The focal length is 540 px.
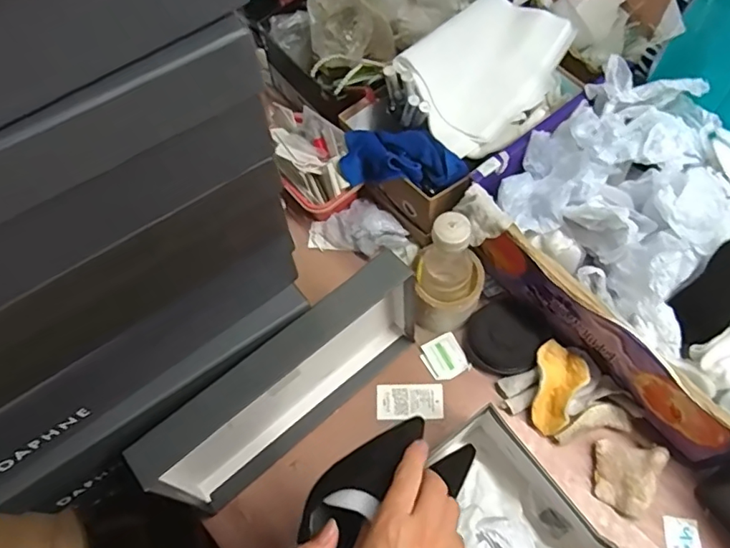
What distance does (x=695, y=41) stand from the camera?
60.4cm

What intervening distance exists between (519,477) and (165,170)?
1.601 feet

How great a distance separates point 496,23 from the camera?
74.1cm

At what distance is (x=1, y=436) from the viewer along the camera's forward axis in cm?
40.7

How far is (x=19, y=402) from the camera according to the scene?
0.391 metres

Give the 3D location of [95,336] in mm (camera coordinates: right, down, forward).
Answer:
(-184, 43, 383)

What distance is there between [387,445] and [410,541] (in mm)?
82

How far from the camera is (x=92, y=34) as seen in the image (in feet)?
0.783

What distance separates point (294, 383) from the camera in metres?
0.652

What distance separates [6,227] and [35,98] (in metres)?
0.068

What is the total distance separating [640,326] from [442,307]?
0.220m

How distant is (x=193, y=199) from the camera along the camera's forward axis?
34.1 centimetres

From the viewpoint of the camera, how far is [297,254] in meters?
0.749

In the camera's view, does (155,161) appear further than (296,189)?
No

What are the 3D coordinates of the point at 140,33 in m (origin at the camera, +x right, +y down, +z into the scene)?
(-0.102, -0.109, 0.252)

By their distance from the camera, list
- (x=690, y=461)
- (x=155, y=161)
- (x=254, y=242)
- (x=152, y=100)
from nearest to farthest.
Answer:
(x=152, y=100)
(x=155, y=161)
(x=254, y=242)
(x=690, y=461)

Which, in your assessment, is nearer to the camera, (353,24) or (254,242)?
(254,242)

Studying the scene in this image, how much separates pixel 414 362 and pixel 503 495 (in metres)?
0.182

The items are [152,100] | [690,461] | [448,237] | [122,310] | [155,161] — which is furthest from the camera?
[690,461]

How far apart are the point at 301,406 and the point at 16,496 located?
0.288 metres

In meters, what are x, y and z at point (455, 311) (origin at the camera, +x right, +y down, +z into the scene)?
(0.110, 0.045, 0.645)

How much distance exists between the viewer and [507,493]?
23.09 inches

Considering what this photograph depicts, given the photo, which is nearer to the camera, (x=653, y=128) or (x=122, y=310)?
(x=122, y=310)
